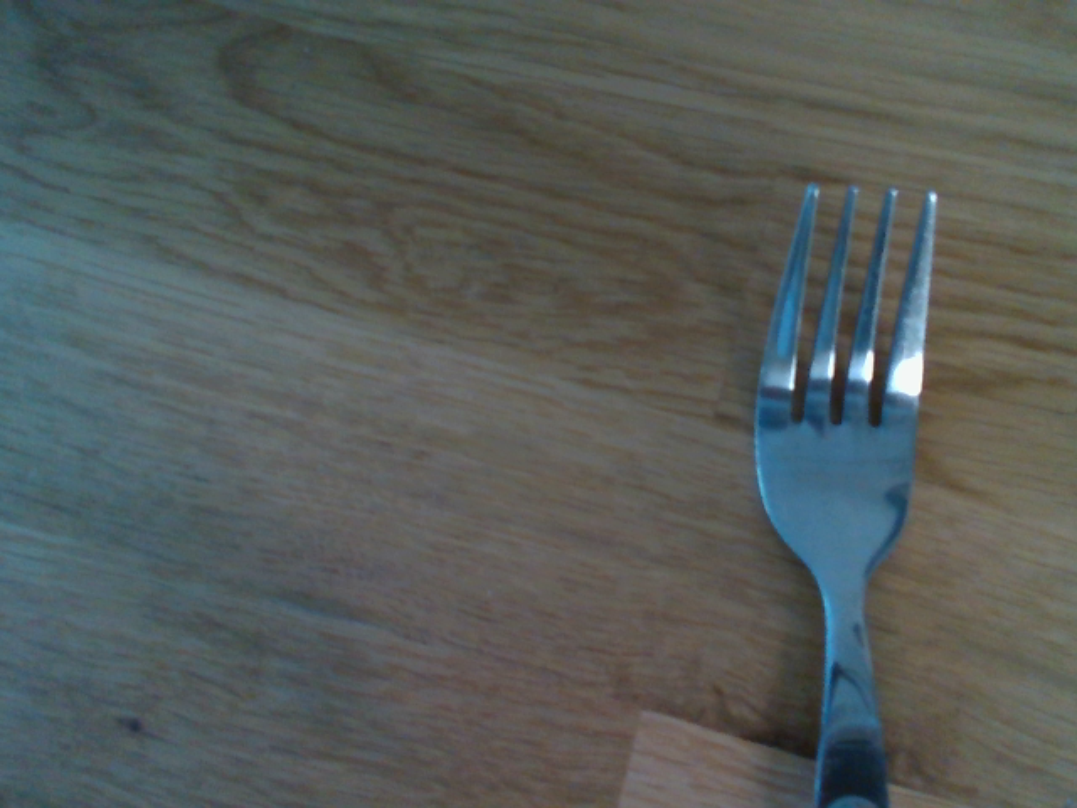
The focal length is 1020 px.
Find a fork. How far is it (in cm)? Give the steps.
Position in the image: (842, 472)
Edge pixels: (760, 490), (910, 502)
Span in the image = √((910 − 760)² + (502 − 490)²) = 150 px
True span ≈ 2.6 cm
Depth = focal length × true span / span in the image = 1020 × 2.6 / 150 = 17.7 cm
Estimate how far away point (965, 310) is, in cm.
19.7
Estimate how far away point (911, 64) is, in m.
0.206
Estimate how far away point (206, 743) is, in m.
0.182
